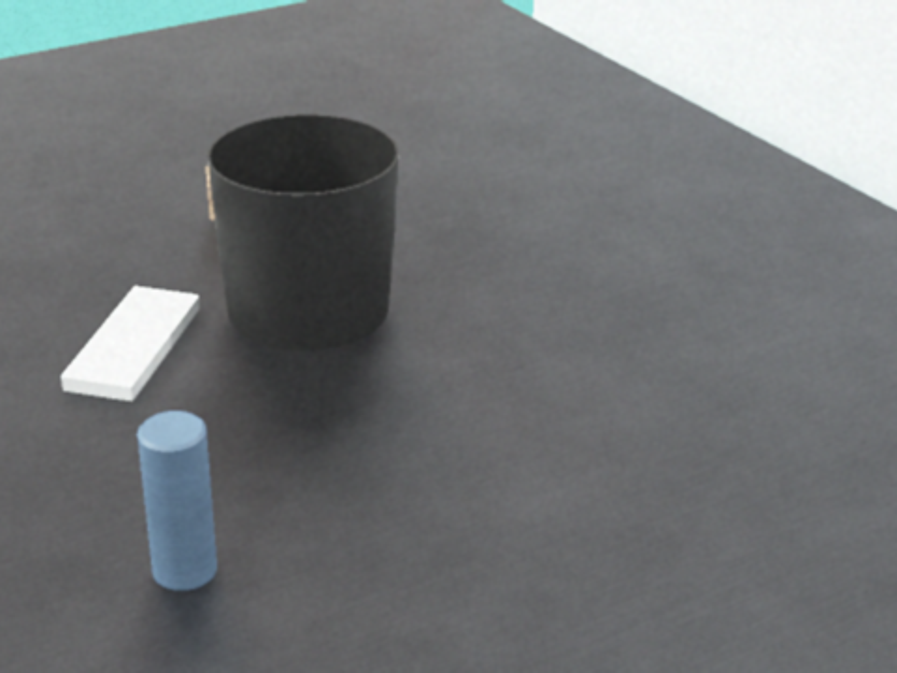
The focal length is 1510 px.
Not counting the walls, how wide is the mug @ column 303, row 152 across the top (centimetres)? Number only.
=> 8.6
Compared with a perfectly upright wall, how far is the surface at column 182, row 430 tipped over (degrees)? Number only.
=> 90
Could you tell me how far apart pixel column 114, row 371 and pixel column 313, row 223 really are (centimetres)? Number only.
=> 11.2
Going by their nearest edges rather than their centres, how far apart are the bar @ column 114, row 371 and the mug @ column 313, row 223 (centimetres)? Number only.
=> 1.3
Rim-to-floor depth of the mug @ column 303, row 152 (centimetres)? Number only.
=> 7.6
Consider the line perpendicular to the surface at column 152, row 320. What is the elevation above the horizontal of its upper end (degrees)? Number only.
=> 90
